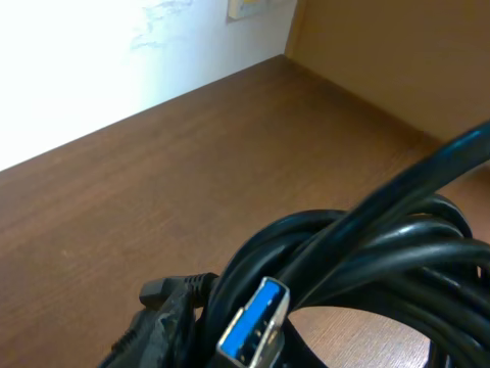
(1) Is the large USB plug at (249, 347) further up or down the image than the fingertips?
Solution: Down.
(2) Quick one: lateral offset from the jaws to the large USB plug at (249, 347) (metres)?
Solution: Right 0.006 meters.
